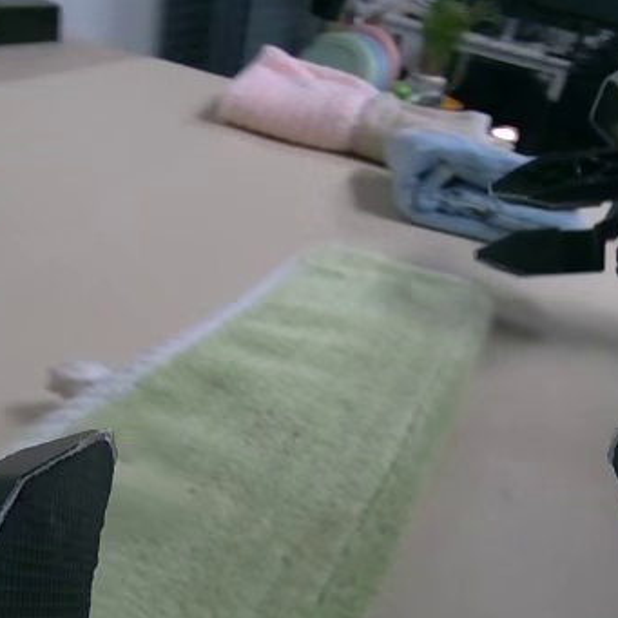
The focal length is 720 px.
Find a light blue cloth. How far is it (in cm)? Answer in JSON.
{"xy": [446, 173], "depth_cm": 50.9}
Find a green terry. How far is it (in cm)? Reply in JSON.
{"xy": [278, 444], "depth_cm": 25.3}
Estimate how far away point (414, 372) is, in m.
0.320
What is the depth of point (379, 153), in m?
0.632
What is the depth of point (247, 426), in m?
0.257
